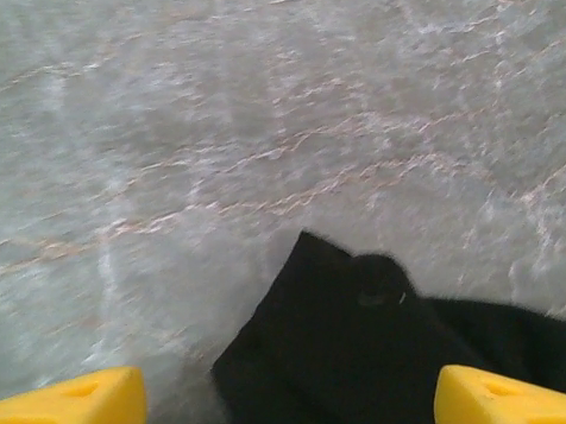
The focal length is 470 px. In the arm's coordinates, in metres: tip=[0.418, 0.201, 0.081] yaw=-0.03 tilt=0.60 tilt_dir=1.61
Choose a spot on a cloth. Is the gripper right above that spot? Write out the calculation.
Cloth: at (327, 377)
Spot straight below the gripper: (293, 374)
Gap right in the picture ≈ 0.008 m
Gap up in the picture ≈ -0.001 m
Picture right, in the arm's axes = (cos(yaw), sin(yaw)) = (cos(-0.03), sin(-0.03)) = (1.000, -0.030)
Picture up, in the arm's axes = (-sin(yaw), cos(yaw)) = (0.030, 1.000)
Move = gap right × picture right + gap up × picture up = 0.008 × (1.000, -0.030) + (-0.001) × (0.030, 1.000) = (0.008, -0.001) m
New position = tip + move = (0.418, 0.201) + (0.008, -0.001) = (0.426, 0.200) m
Distance to move = √(0.008² + (-0.001)²) = 0.008 m
Lined up (within 0.02 m)? 0.008 < 0.02, so yes
